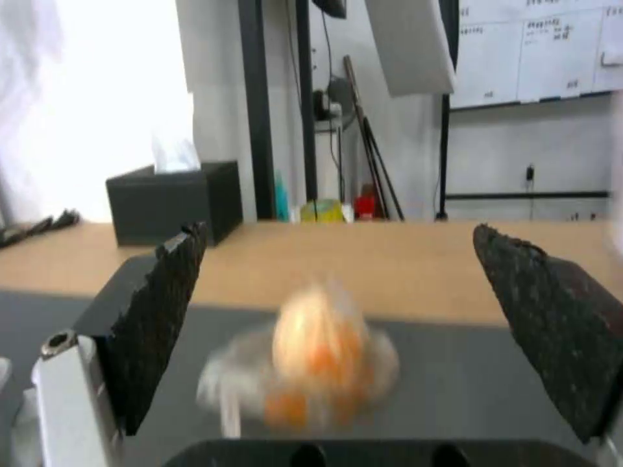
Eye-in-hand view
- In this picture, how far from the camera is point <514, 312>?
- Around 10.2cm.
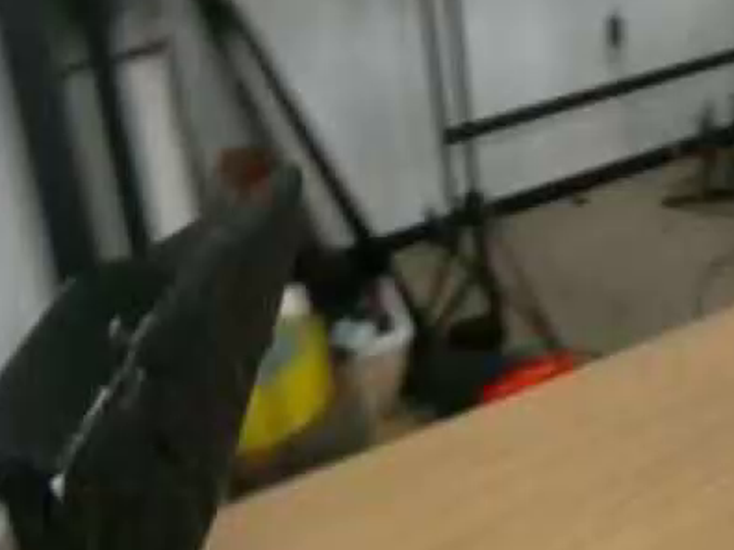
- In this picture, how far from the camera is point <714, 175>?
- Around 274.6cm.
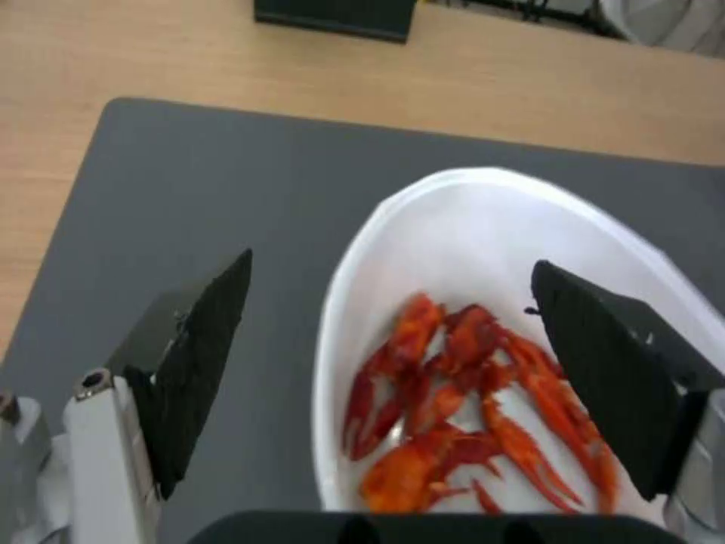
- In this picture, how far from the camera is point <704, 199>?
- Around 46.1cm.
